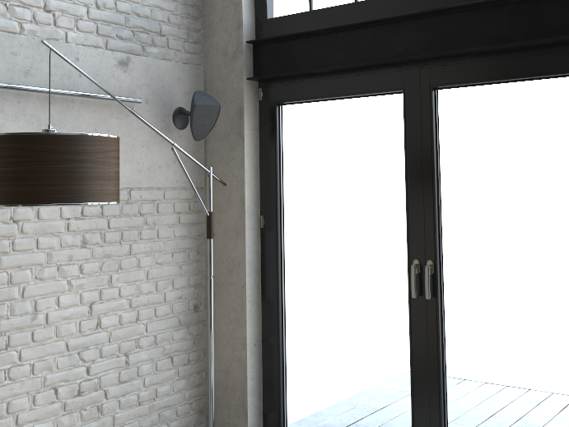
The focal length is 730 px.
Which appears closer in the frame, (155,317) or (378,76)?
(378,76)

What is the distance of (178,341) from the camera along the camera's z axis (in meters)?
4.57

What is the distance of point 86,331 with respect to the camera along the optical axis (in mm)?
4019

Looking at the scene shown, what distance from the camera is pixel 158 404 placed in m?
4.44

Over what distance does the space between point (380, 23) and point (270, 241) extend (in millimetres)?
1504

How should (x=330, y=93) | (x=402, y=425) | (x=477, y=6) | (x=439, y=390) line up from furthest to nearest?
(x=402, y=425)
(x=330, y=93)
(x=439, y=390)
(x=477, y=6)

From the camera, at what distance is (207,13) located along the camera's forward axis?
15.3 feet

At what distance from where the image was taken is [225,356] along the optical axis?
4.67m

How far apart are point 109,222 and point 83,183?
1.38 meters

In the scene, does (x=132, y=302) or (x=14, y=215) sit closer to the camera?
(x=14, y=215)

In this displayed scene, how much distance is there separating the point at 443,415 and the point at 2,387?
87.6 inches

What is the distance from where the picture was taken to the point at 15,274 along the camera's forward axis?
366 cm

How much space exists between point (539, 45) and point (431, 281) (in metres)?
1.35

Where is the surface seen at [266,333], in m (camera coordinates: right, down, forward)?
(-0.11, 0.74, 4.63)

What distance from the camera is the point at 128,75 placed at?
419 centimetres

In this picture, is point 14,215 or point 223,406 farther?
point 223,406

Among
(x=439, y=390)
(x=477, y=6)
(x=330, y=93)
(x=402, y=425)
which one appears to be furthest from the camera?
(x=402, y=425)

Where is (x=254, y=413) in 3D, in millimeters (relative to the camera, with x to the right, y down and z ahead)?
(-185, 1216, 4620)

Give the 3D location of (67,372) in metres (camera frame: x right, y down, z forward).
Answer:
(-1.13, 0.82, 3.93)

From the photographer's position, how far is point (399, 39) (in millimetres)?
3929

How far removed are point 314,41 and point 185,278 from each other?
5.45ft

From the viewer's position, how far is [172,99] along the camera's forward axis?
4.48 m

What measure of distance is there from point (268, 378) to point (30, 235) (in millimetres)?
1742
